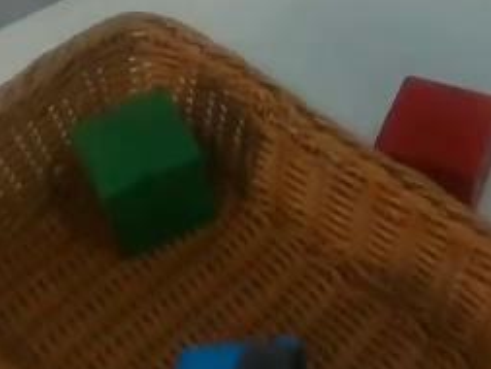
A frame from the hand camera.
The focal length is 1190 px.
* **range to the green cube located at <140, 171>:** 53 cm
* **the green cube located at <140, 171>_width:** 5 cm
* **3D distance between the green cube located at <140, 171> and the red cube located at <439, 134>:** 14 cm
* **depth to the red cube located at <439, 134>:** 55 cm
